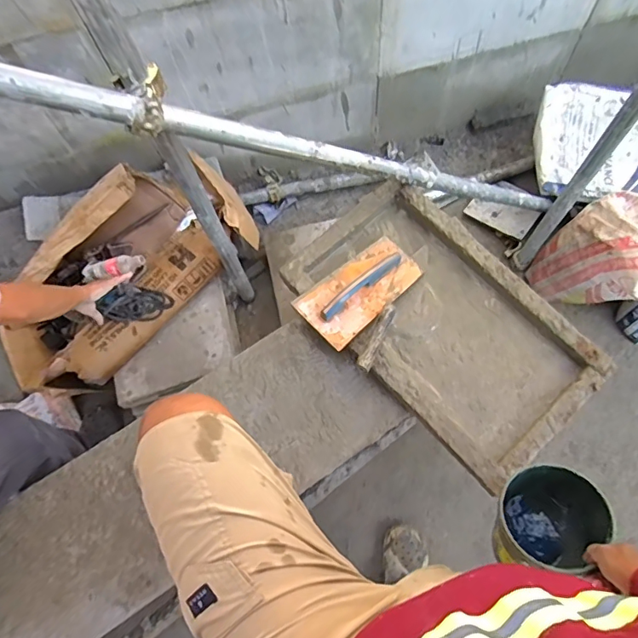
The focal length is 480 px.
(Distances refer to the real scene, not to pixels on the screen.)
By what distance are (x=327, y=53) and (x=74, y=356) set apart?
44.16 inches

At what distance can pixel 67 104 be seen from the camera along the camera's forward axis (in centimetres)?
76.3

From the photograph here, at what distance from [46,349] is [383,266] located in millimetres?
1053

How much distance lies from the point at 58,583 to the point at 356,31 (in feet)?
5.12

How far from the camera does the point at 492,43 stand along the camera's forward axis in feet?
5.07

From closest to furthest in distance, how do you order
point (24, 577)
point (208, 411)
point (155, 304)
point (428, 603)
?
point (428, 603) → point (208, 411) → point (24, 577) → point (155, 304)

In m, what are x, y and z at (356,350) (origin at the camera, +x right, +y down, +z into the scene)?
(0.087, 0.073, 1.078)

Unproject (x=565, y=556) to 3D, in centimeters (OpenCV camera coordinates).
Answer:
(43.1, 41.7, 79.6)

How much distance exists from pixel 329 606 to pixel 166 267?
110.7 cm

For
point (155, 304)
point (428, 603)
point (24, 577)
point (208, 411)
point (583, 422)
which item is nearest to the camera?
point (428, 603)

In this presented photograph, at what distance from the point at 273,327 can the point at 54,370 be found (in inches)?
25.82

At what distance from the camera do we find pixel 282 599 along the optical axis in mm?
473

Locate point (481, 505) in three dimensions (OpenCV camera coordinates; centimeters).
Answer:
(47.5, 54.5, 134.8)

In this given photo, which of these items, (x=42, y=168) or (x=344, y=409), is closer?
(x=344, y=409)

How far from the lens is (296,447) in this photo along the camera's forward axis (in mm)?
1061

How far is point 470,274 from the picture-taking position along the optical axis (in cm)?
115.9

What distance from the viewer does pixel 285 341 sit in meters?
1.16

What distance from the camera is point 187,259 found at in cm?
141.0

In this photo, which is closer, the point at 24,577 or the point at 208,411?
the point at 208,411

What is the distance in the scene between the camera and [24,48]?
47.18 inches

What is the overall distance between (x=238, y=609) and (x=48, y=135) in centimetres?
141.0

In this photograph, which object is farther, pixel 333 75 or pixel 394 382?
pixel 333 75

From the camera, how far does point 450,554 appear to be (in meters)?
1.33
